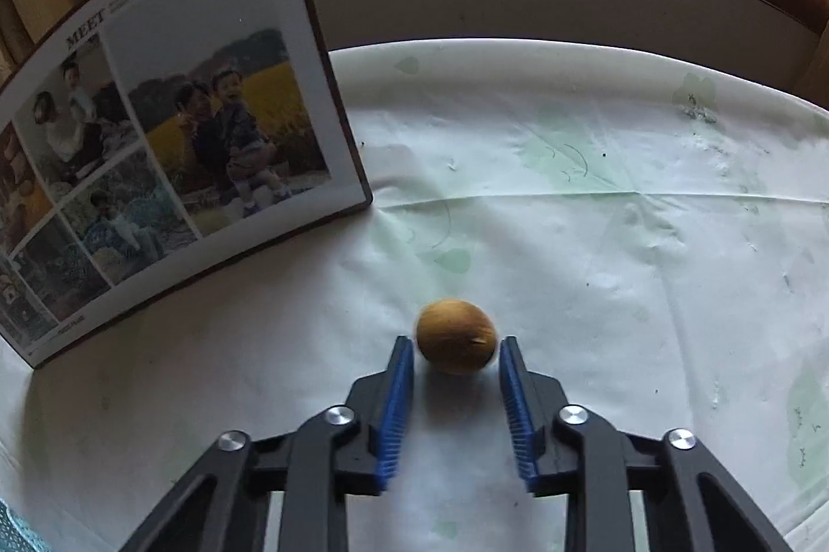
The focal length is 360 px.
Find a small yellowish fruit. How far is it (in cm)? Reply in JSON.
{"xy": [455, 335], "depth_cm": 10.9}
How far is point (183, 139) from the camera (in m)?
0.11
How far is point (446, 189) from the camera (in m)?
0.16
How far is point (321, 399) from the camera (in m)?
0.12
